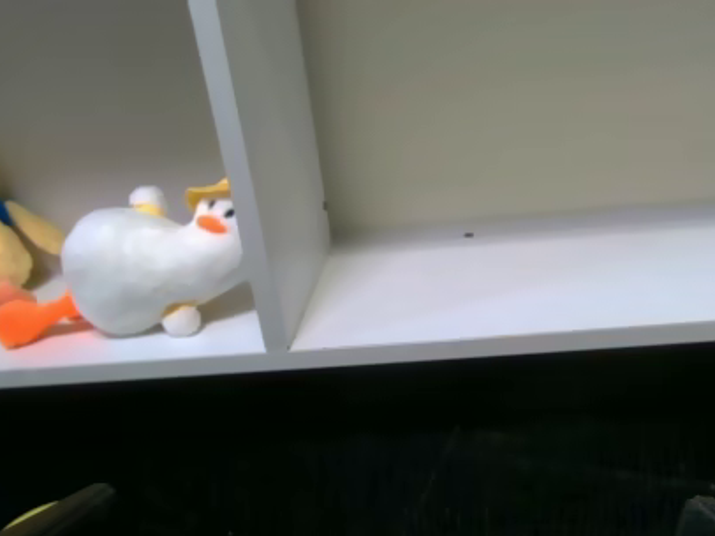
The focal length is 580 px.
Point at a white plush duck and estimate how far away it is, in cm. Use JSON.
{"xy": [150, 265], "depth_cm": 32.3}
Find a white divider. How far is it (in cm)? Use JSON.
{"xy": [249, 37], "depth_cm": 28.9}
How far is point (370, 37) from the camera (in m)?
0.415
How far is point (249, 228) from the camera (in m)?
0.287
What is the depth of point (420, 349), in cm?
31.6
